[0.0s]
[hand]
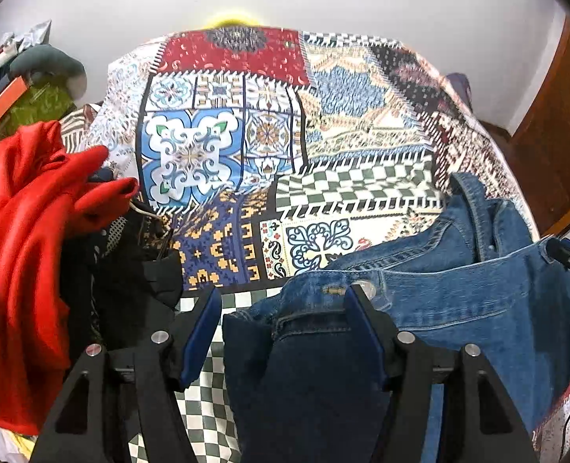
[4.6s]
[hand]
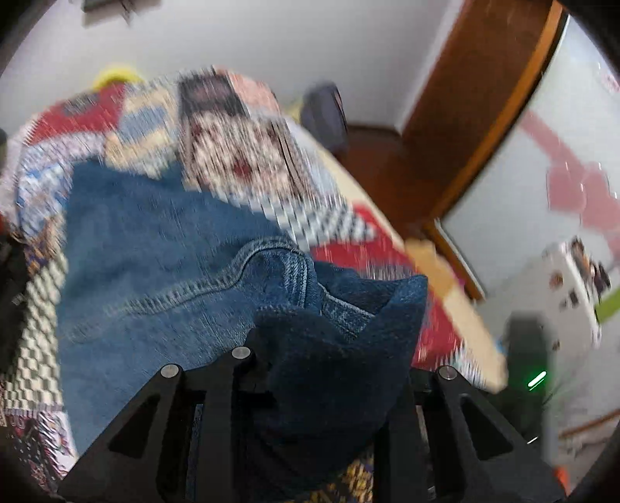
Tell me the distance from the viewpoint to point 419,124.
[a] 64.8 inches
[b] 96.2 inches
a

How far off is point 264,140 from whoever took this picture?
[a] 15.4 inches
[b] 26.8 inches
a

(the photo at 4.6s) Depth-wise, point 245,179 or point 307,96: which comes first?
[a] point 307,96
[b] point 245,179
b

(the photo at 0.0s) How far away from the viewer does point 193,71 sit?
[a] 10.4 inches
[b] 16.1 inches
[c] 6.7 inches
a

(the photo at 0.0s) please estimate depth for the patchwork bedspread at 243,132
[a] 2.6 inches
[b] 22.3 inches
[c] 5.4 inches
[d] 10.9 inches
d

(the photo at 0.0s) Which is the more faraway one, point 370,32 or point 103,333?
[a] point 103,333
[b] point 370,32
b

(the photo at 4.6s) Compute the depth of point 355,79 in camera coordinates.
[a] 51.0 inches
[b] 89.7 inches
a

